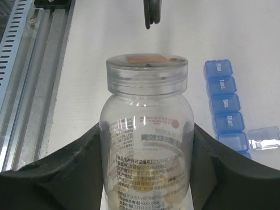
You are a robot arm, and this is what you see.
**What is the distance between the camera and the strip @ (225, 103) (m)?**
0.311

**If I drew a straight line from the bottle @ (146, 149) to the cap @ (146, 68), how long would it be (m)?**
0.036

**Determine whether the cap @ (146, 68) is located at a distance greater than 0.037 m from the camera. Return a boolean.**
true

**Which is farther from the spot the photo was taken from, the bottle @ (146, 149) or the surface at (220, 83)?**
surface at (220, 83)

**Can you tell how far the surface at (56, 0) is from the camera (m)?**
0.430

